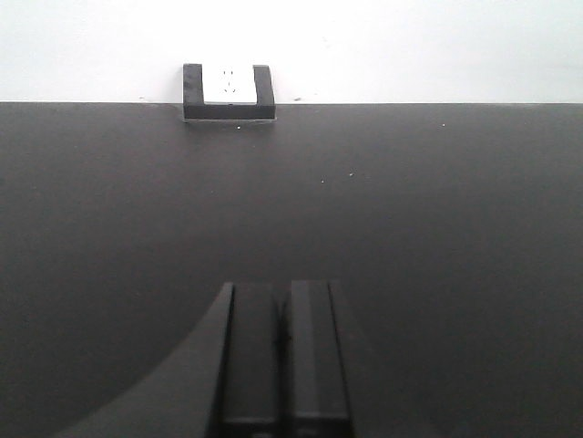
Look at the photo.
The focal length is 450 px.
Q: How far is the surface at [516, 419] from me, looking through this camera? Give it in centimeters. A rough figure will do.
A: It's roughly 27 centimeters from the lens.
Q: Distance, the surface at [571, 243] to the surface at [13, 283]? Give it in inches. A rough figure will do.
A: I'd say 20 inches.
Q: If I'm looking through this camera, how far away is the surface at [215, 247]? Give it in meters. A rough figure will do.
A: The depth is 0.41 meters.
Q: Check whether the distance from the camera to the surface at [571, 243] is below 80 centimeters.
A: Yep.
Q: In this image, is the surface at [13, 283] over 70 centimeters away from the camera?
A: Nope.
